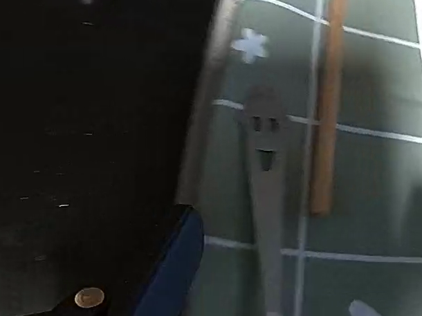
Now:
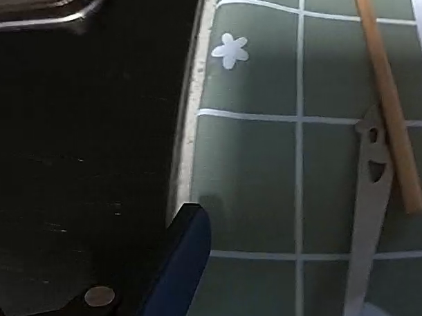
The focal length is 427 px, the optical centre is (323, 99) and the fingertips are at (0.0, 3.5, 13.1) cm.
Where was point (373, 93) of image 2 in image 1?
[375, 106]
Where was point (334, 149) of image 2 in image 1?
[337, 154]
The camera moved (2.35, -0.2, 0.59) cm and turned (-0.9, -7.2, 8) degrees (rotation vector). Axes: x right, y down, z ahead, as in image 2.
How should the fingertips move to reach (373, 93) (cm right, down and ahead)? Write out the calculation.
Match in image 1: (375, 106)
Lens distortion: small
With the camera's turn undone = (375, 106) rotated by (0.9, 7.2, -8) degrees = (430, 88)
Parallax in x = 430 - 373 = 57 px
Pixels from centre = 430 - 323 = 107 px
Depth = (focal length * move right - pixels from centre * move ahead) / parallax = (427 * 2.35 - 107 * 0.59) / 57 = (1003.45 - 63.13) / 57 = 940.32 / 57 = 16.5 cm
Right of the camera = (x - centre x) * depth / focal length = (373 - 323) * 16.5 / 427 = 1.9 cm
Down from the camera = (y - centre y) * depth / focal length = (93 - 99) * 16.5 / 427 = -0.2 cm
From the fingertips = (right, down, depth) - fingertips = (1.9, -0.2, 16.5) - (0.0, 3.5, 13.1) = (1.9, -3.7, 3.4) cm
Would closing now pinch that exact spot? no
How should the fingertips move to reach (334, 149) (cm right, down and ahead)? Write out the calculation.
Match in image 1: (337, 154)
Lens distortion: small
With the camera's turn undone = (337, 154) rotated by (0.9, 7.2, -8) degrees = (398, 142)
Parallax in x = 398 - 334 = 64 px
Pixels from centre = 398 - 323 = 75 px
Depth = (focal length * move right - pixels from centre * move ahead) / parallax = (427 * 2.35 - 75 * 0.59) / 64 = (1003.45 - 44.25) / 64 = 959.2 / 64 = 15.0 cm
Right of the camera = (x - centre x) * depth / focal length = (334 - 323) * 15.0 / 427 = 0.4 cm
Down from the camera = (y - centre y) * depth / focal length = (149 - 99) * 15.0 / 427 = 1.8 cm
From the fingertips = (right, down, depth) - fingertips = (0.4, 1.8, 15.0) - (0.0, 3.5, 13.1) = (0.4, -1.7, 1.9) cm
Would closing now pinch that exact spot? no
